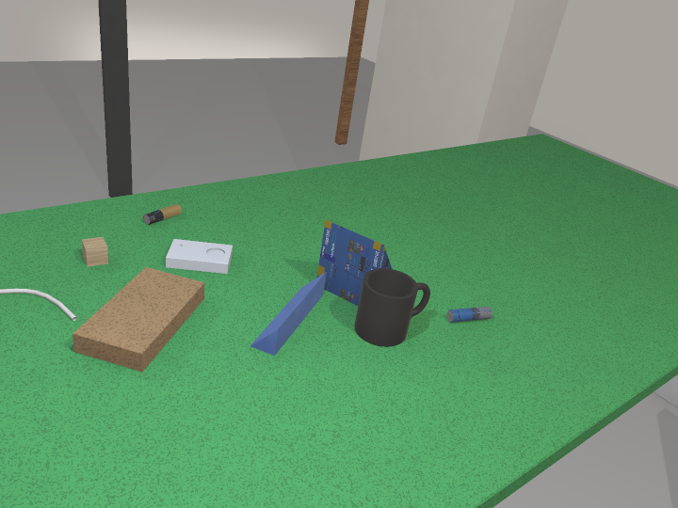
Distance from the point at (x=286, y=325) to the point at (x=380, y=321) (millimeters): 121 millimeters
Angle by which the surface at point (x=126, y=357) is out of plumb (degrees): 0 degrees
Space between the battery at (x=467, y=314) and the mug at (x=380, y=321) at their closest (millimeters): 44 millimeters
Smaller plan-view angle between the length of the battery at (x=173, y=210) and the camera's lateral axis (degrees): 53 degrees
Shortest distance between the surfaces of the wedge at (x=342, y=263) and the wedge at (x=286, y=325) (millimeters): 14 millimeters
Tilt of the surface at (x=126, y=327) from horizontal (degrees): 0 degrees
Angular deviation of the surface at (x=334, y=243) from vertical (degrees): 0 degrees
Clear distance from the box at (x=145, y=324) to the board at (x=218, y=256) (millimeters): 50 millimeters
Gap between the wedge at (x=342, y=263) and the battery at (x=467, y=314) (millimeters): 88 millimeters
